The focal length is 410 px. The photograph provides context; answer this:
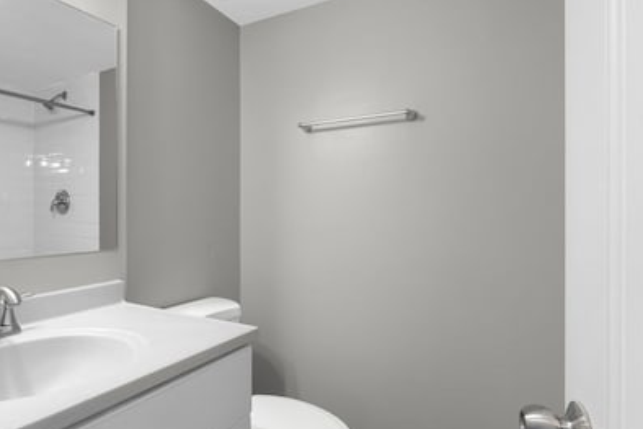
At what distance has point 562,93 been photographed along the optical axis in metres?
1.64

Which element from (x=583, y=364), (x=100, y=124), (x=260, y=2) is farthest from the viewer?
(x=260, y=2)

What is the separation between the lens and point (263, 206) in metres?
2.07

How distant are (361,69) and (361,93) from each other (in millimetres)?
108

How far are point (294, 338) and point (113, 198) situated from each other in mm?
1122

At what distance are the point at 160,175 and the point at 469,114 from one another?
124cm

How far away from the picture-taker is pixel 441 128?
1784 millimetres

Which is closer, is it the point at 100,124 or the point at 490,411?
the point at 100,124

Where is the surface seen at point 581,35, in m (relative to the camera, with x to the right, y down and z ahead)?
(0.32, -0.23, 0.60)

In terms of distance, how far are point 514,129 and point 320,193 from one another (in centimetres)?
79

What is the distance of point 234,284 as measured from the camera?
2058mm

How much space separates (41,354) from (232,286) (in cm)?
116

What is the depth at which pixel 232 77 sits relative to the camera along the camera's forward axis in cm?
207

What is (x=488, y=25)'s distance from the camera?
1.74 metres

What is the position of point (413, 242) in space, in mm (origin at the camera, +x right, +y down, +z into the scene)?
(362, 120, 1821)

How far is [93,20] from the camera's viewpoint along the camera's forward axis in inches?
49.3

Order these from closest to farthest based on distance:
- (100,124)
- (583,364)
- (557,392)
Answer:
(583,364) → (100,124) → (557,392)

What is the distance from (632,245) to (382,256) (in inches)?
54.9

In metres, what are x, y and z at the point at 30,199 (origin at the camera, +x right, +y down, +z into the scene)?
(-0.85, -0.04, 1.07)

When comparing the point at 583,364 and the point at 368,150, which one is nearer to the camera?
the point at 583,364

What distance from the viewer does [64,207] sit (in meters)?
1.17

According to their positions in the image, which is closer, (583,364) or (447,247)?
(583,364)

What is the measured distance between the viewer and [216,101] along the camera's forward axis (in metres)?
1.93
